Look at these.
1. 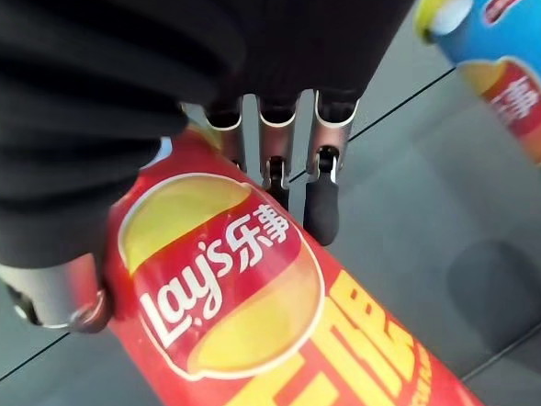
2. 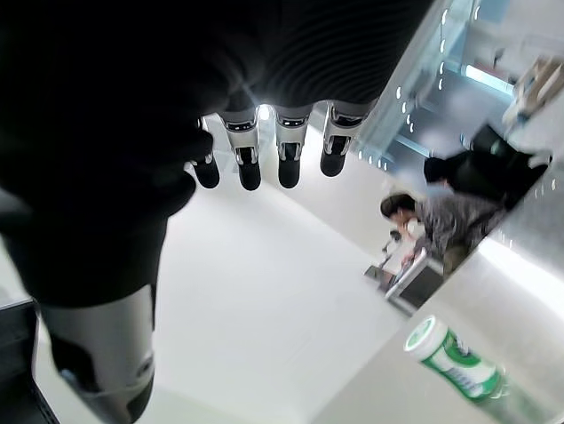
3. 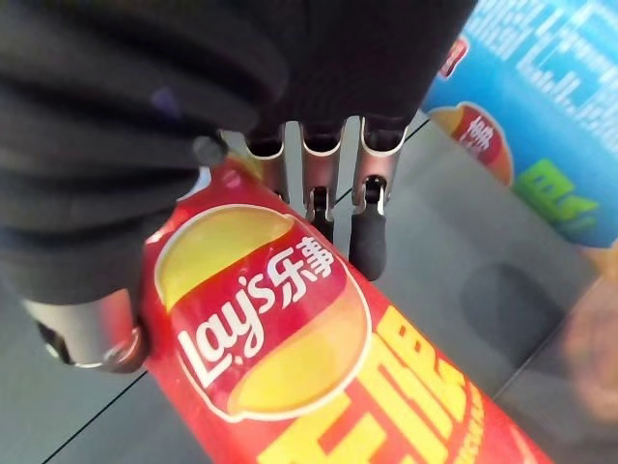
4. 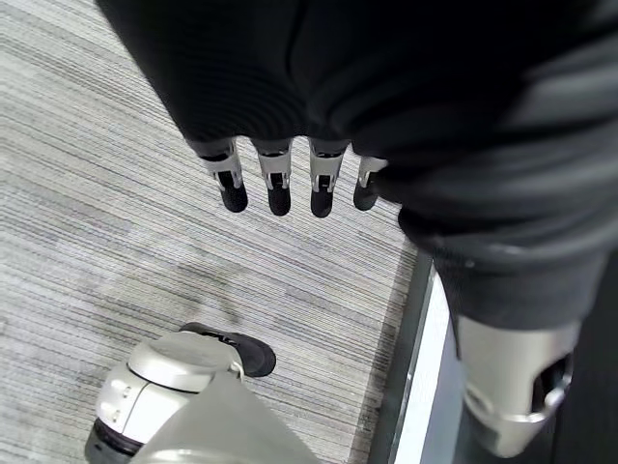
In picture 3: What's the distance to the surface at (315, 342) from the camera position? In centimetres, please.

around 7.6 cm

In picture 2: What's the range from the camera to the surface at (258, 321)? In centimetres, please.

around 108.8 cm

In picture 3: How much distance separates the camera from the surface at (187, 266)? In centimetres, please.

around 8.4 cm

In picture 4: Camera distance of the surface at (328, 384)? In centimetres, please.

around 60.8 cm

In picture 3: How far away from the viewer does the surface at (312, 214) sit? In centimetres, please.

around 14.0 cm

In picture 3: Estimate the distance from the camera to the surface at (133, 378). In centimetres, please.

around 24.7 cm

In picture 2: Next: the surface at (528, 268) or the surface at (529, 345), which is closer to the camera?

the surface at (529, 345)

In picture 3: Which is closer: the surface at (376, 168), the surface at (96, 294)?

the surface at (96, 294)

